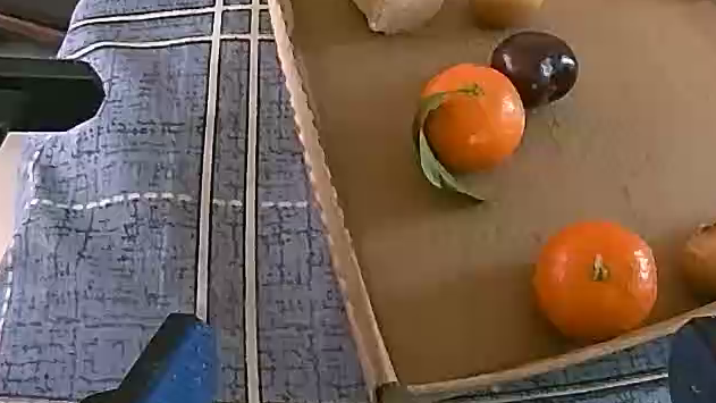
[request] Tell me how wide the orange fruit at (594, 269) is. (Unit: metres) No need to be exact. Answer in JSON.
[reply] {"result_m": 0.03}
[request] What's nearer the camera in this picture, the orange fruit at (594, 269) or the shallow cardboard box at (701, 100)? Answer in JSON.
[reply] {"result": "orange fruit"}
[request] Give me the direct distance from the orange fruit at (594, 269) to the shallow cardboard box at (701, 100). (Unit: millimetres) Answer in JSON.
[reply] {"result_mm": 110}
